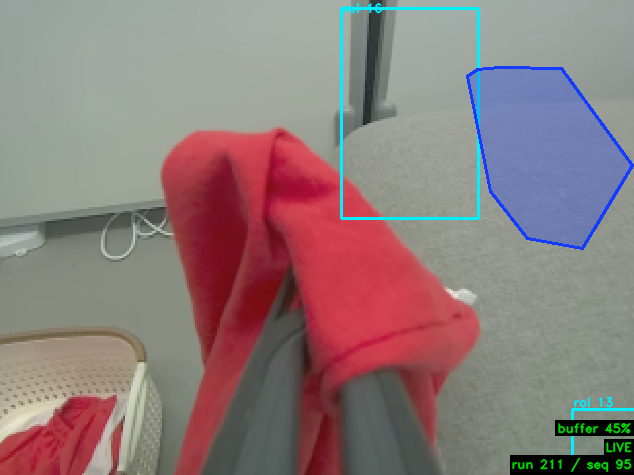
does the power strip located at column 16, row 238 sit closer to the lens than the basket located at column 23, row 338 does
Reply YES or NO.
NO
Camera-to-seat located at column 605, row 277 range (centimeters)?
23.4 cm
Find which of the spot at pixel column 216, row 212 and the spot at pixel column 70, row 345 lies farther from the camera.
the spot at pixel column 70, row 345
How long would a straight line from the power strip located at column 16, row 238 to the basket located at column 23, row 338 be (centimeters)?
42.7 cm
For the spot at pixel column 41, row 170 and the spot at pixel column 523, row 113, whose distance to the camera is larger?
the spot at pixel column 41, row 170
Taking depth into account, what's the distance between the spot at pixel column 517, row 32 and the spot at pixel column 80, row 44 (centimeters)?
71.0 cm
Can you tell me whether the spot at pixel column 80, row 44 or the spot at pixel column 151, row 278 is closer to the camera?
the spot at pixel column 80, row 44
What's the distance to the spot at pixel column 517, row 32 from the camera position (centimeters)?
64.8 cm
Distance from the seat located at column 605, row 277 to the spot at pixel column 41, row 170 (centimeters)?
84.4 cm
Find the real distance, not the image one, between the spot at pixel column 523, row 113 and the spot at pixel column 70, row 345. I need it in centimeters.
61.3 cm
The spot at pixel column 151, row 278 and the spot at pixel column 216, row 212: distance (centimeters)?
69.9 cm
